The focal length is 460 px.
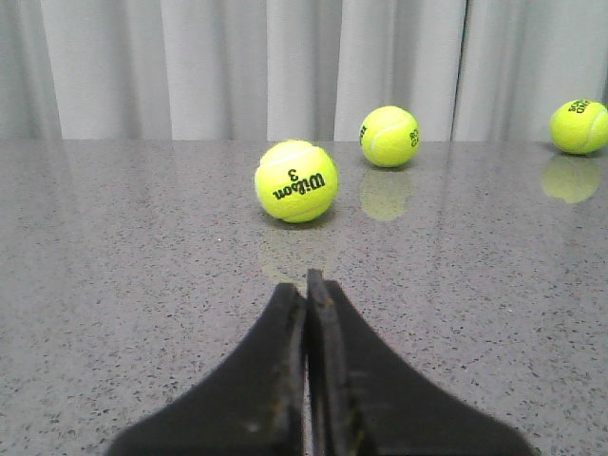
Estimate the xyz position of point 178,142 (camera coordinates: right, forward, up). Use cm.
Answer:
(-18.5, 68.2, 9.3)

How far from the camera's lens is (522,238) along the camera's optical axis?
0.375m

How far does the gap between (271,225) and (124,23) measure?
1.367 feet

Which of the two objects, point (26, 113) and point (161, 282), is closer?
point (161, 282)

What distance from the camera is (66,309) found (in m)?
0.291

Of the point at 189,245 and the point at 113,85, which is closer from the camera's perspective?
the point at 189,245

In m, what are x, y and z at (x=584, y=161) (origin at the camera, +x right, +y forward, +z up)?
(0.338, 0.568, 0.055)

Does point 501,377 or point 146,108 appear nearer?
point 501,377

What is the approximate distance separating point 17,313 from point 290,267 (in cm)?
17.4

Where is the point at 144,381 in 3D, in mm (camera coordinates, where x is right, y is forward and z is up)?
(-79, 232, -86)

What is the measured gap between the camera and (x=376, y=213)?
16.86 inches

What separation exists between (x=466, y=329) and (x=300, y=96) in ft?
1.496

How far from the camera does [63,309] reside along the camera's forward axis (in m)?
0.291

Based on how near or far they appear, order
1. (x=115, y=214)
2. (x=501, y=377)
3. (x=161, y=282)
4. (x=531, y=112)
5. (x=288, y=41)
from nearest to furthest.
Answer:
(x=501, y=377), (x=161, y=282), (x=115, y=214), (x=288, y=41), (x=531, y=112)

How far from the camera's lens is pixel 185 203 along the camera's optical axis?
1.489 ft

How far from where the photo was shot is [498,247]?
1.187ft

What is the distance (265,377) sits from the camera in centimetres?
7.4

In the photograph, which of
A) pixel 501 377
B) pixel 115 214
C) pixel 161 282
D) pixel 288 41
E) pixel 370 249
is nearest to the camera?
pixel 501 377

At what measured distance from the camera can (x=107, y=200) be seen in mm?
466

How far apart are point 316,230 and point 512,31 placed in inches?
17.21

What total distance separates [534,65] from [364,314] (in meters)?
0.530

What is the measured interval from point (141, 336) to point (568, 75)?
63.6 centimetres

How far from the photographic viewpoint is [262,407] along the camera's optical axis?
65 millimetres
